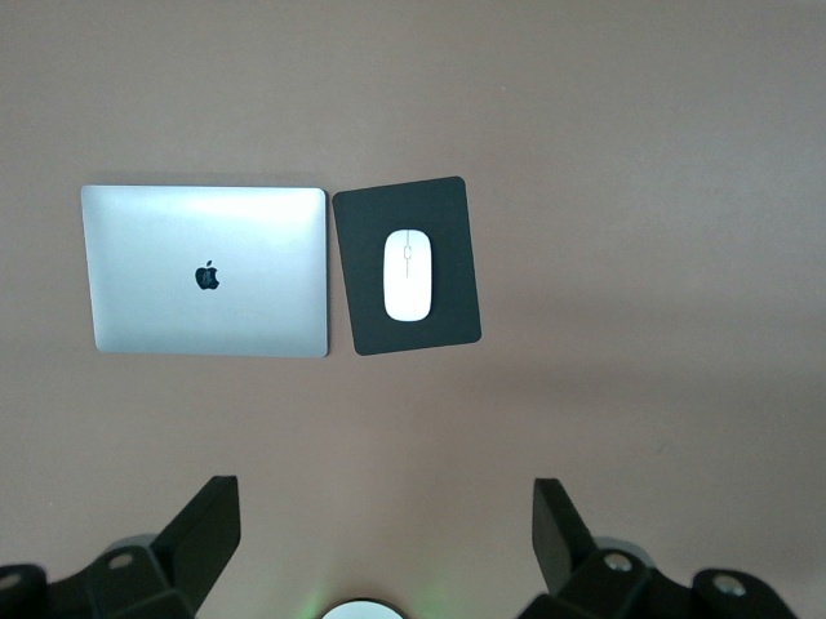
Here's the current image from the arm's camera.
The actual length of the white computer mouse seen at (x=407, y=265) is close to 112 millimeters.
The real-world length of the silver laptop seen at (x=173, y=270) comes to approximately 303 millimeters.
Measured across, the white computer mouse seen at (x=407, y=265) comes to 58 millimeters.
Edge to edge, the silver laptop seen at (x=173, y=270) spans 210 millimeters.
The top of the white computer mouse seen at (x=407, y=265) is 23 millimeters above the work surface.
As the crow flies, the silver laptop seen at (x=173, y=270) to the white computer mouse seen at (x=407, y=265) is 295 millimeters.
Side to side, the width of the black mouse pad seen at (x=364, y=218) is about 163 millimeters.
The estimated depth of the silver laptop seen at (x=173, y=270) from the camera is 627 millimeters.
